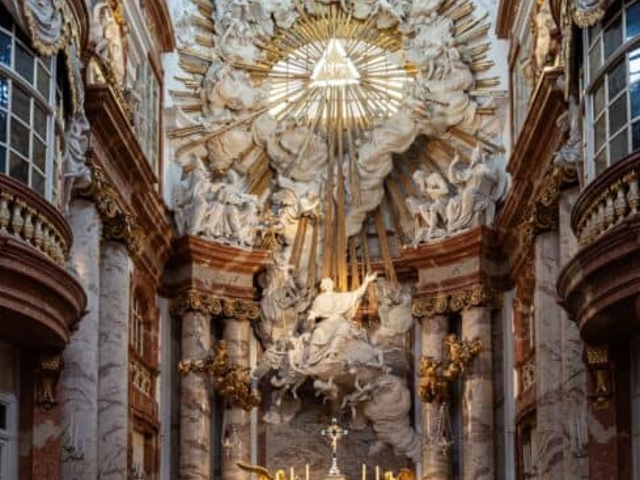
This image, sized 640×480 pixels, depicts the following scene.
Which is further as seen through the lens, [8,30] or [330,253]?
[330,253]

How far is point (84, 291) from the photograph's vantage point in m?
19.0

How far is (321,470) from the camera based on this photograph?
2896cm

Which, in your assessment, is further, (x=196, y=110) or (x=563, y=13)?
(x=196, y=110)

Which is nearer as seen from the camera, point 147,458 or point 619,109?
point 619,109

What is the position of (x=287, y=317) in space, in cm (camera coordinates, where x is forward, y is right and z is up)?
(2913, -69, -162)

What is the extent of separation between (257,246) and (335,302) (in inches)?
79.8

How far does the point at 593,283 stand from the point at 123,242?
28.6ft

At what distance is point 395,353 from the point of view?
29.0m

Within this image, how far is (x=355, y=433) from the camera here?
1147 inches

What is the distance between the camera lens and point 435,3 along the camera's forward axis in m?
29.2

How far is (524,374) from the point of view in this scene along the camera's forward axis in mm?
24924

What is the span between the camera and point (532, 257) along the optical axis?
23.1m

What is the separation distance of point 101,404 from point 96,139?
4.13 meters

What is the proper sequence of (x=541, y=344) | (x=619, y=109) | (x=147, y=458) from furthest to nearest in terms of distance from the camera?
(x=147, y=458) → (x=541, y=344) → (x=619, y=109)

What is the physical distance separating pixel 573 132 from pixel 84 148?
6897 millimetres

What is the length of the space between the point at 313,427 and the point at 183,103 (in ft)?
24.0

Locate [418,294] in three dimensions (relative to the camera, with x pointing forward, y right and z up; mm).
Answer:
(28619, 2028, -1136)

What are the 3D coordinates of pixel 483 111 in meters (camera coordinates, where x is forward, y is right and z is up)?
(28.18, 3.33, 2.61)

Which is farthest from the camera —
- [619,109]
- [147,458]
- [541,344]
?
[147,458]

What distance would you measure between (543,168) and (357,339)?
7.10 m

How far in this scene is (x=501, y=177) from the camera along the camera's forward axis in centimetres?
2779

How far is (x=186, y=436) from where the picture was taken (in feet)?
89.3
